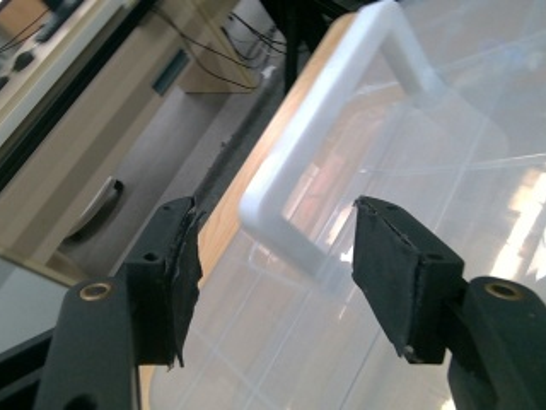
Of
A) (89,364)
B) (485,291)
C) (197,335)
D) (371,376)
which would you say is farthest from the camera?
(197,335)

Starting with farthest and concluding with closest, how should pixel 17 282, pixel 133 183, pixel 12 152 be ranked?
pixel 133 183
pixel 17 282
pixel 12 152

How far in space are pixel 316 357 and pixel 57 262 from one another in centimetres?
147.0

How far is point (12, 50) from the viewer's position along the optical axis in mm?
1654

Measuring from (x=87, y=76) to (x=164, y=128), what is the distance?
3.624 ft

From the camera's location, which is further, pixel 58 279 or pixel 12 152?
pixel 58 279

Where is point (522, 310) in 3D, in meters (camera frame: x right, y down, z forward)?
(0.042, 0.018, 0.066)

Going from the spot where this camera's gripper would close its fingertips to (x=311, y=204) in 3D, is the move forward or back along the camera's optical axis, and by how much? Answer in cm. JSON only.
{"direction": "forward", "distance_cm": 33.3}

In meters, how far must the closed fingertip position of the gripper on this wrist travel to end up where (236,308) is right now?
0.336

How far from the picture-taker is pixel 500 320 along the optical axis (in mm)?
63

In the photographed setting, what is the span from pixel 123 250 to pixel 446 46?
1490mm

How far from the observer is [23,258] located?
119.2 centimetres

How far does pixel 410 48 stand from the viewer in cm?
18.0

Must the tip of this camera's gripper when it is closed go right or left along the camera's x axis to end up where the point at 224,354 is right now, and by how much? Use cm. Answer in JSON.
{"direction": "left", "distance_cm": 5.3}

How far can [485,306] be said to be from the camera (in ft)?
0.218

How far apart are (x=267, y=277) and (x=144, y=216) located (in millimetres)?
1377

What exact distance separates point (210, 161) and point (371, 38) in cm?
151.8

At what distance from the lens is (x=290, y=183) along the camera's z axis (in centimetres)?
14.1

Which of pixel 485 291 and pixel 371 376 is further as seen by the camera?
pixel 371 376

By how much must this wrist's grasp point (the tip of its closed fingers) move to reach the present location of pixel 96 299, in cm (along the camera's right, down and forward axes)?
(-3.1, 1.0, -5.0)

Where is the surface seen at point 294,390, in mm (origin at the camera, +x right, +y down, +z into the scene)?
(19, 173, 347)

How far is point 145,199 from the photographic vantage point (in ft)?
5.707

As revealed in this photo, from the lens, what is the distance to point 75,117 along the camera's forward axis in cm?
123.4

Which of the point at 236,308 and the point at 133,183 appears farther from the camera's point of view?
the point at 133,183

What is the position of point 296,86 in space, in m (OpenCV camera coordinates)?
(0.036, -0.193, 0.607)

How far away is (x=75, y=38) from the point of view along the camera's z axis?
1.153 meters

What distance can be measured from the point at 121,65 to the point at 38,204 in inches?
22.82
